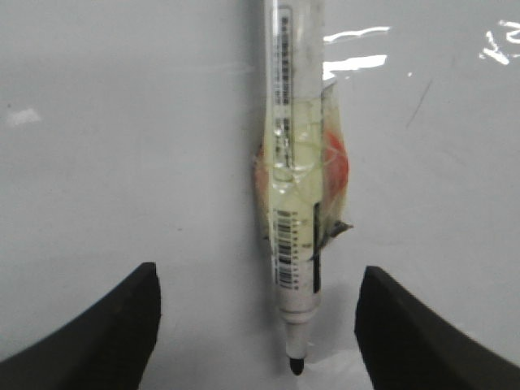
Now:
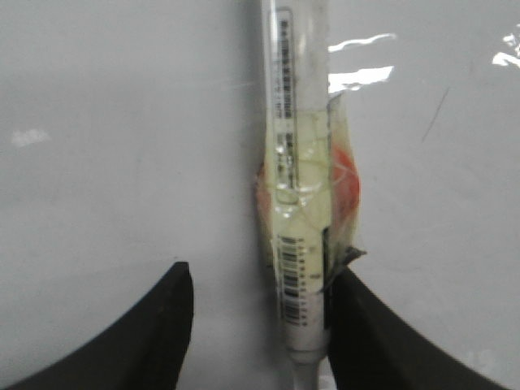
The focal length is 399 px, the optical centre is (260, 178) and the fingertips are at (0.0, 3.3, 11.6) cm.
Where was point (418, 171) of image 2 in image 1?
[402, 154]
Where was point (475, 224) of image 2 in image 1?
[453, 204]
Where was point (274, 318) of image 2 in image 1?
[269, 283]
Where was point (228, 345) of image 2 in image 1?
[226, 310]
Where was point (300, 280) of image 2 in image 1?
[293, 249]
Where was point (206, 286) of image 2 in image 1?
[206, 256]
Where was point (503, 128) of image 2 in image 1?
[480, 117]
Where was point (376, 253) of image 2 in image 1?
[362, 227]
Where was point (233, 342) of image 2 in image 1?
[231, 307]
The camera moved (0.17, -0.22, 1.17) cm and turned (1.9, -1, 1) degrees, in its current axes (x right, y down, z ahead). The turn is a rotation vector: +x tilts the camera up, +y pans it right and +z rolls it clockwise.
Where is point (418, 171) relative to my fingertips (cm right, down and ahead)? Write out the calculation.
In image 1: (402, 154)
Lens distortion: small
Without the rotation = (402, 154) rotated by (-1.9, 1, -1) degrees = (409, 165)
Shift in x = 409 - 418 = -9 px, too small to triangulate
Estimated depth ≈ 12.4 cm
Right of the camera = (x - centre x) · depth / focal length = (418 - 260) · 12.4 / 399 = 4.9 cm
Down from the camera = (y - centre y) · depth / focal length = (171 - 178) · 12.4 / 399 = -0.2 cm
From the fingertips = (right, down, depth) - fingertips = (4.9, -0.2, 12.4) - (0.0, 3.3, 11.6) = (4.9, -3.5, 0.8) cm
Is that point where the fingertips would close? no
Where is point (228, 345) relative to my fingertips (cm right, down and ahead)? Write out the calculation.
In image 1: (226, 310)
Lens distortion: small
Without the rotation = (226, 310) rotated by (-1.9, 1, -1) degrees = (235, 325)
Shift in y = 325 - 345 = -20 px
Pixels from centre = 325 - 178 = 147 px
Depth = (focal length · move down - pixels from centre · move ahead) / shift = (399 · (-0.22) - 147 · 1.17) / (-20) = (-87.78 - 171.99) / (-20) = -259.77 / (-20) = 13.0 cm
Right of the camera = (x - centre x) · depth / focal length = (228 - 260) · 13.0 / 399 = -1.0 cm
Down from the camera = (y - centre y) · depth / focal length = (345 - 178) · 13.0 / 399 = 5.4 cm
From the fingertips = (right, down, depth) - fingertips = (-1.0, 5.4, 13.0) - (0.0, 3.3, 11.6) = (-1.0, 2.1, 1.4) cm
Is that point where the fingertips would close? no
